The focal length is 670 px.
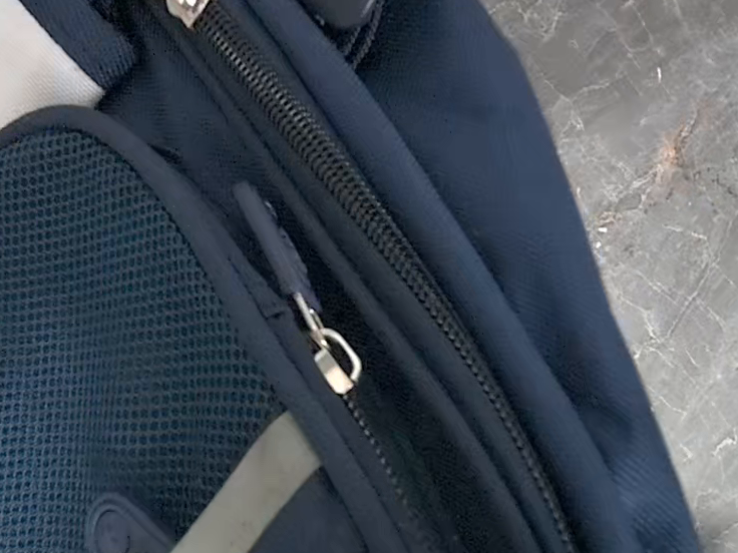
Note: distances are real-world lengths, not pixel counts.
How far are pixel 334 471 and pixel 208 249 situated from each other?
1.75 inches

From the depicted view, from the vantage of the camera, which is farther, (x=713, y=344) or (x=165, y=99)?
(x=713, y=344)

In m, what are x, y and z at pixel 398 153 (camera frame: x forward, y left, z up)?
(0.123, -0.004, 0.020)

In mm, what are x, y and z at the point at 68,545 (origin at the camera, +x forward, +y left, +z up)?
(130, 63, -52)

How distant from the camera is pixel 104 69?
145 mm

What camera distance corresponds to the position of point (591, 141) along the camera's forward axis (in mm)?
342

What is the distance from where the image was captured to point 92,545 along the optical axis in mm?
128

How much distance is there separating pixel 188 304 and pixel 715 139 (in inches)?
12.70

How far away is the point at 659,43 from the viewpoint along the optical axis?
1.172 ft

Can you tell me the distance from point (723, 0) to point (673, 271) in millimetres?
130

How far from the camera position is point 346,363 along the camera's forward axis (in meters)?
0.118

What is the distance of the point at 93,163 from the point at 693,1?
332 mm

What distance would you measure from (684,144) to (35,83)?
0.313 metres

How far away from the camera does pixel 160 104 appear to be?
144 mm

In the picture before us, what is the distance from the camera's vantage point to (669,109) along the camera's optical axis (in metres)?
0.357

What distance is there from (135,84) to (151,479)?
0.080 meters

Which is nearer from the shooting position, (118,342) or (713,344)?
(118,342)

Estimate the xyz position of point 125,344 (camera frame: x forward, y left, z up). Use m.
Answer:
(0.131, 0.050, -0.013)

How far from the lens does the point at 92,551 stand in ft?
0.421

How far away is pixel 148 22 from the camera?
0.469ft
